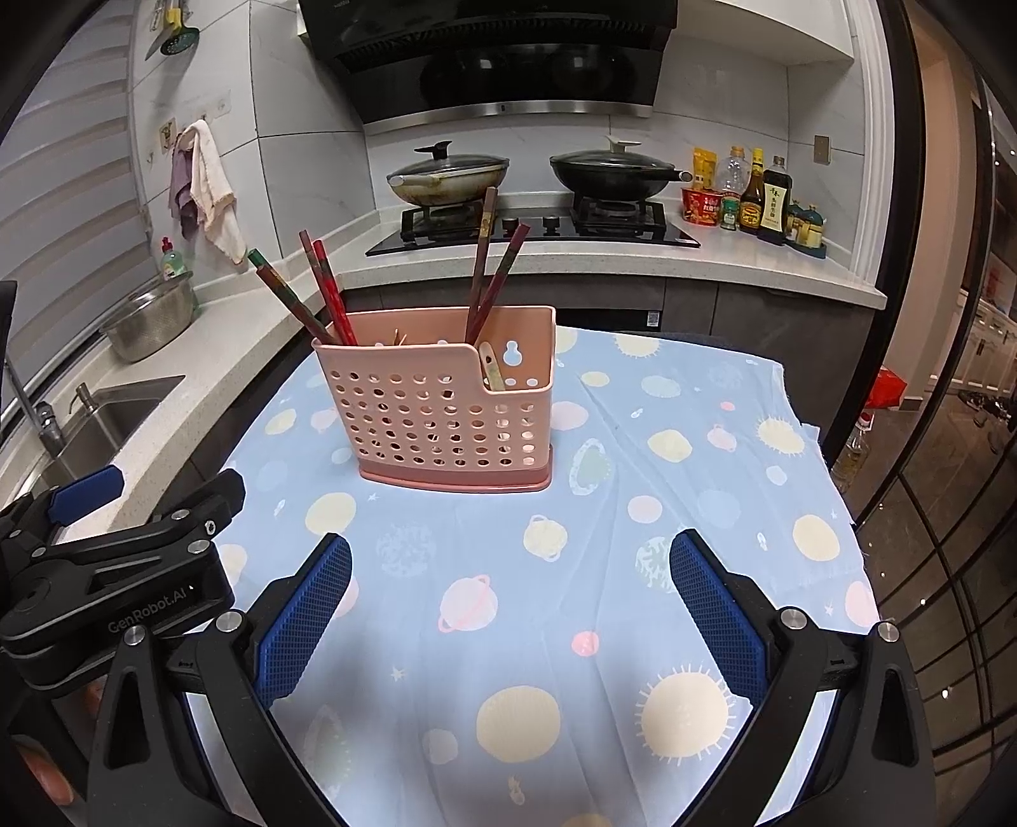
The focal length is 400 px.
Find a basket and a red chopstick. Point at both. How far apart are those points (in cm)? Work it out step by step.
Basket: pixel (421, 420), depth ≈ 30.3 cm
Red chopstick: pixel (330, 291), depth ≈ 30.0 cm
Gap in the image plane ≈ 14.1 cm
Depth gap = 30.3 - 30.0 = 0.3 cm
Total distance = √(gap in the image plane² + depth gap²) = √(14.1² + 0.3²) = 14.1 cm
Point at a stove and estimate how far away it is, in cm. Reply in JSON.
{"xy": [591, 219], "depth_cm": 87.0}
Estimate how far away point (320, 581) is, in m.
0.085
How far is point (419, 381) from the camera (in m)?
0.280
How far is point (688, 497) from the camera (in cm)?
32.3
